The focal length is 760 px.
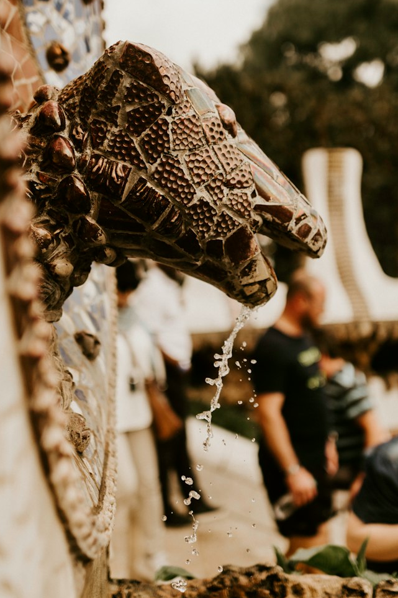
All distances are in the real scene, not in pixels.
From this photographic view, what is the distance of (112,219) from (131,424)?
256 cm

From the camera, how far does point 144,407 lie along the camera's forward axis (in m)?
3.80

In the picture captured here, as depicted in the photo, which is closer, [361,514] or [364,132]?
[361,514]

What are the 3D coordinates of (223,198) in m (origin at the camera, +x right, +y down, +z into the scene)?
(0.04, -0.16, 1.23)

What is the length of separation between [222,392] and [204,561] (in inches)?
113

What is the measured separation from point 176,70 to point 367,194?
1058 centimetres

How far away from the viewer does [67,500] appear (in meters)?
0.92

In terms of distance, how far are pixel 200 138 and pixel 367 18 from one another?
23.1 meters

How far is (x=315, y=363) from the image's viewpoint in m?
3.47

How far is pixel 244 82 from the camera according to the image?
932cm

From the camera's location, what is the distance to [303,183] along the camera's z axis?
8.64m

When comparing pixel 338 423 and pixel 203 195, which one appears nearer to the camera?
pixel 203 195

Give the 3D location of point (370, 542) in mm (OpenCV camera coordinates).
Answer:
(585, 826, 2598)

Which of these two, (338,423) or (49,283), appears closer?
(49,283)

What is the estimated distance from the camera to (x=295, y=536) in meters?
3.45

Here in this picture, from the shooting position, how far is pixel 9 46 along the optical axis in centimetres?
140

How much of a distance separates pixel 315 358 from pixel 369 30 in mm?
20888

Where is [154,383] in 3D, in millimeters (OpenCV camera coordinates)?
(-234, 447, 4101)

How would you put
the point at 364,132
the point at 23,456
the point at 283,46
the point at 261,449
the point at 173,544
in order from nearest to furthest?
the point at 23,456, the point at 261,449, the point at 173,544, the point at 364,132, the point at 283,46

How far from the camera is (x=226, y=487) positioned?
5846 millimetres

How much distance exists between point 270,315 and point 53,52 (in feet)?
18.5

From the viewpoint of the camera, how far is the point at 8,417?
81 centimetres

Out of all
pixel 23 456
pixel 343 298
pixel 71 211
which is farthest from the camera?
pixel 343 298
